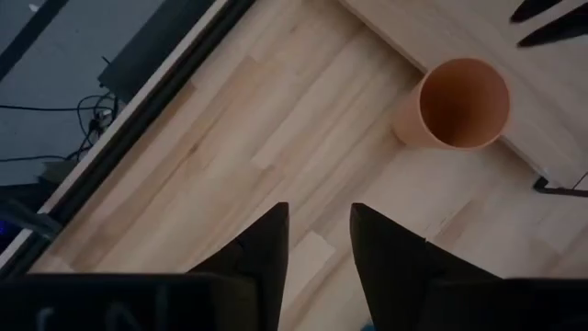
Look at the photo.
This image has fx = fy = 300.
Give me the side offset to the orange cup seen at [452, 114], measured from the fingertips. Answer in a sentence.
Measured sideways from the fingers, the position of the orange cup seen at [452, 114] is 173 millimeters right.

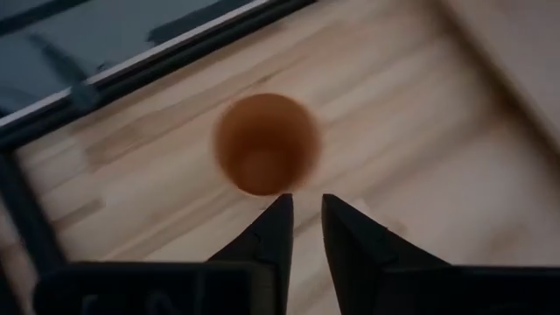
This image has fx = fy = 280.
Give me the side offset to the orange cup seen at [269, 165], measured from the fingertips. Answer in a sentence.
Measured sideways from the fingers, the position of the orange cup seen at [269, 165] is 26 millimeters left.

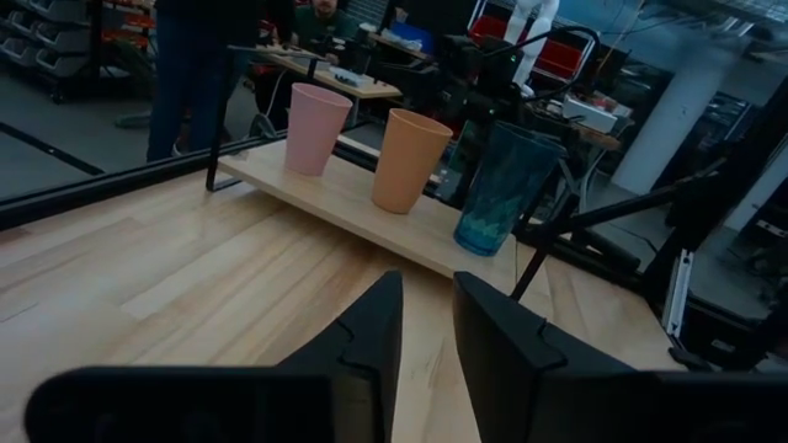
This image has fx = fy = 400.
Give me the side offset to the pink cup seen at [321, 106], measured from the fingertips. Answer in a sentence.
Measured sideways from the fingers, the position of the pink cup seen at [321, 106] is 106 millimeters left.

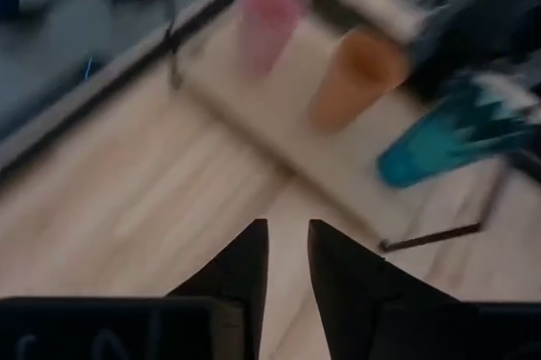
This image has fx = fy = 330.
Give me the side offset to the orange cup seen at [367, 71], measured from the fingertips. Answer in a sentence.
Measured sideways from the fingers, the position of the orange cup seen at [367, 71] is 119 millimeters right.

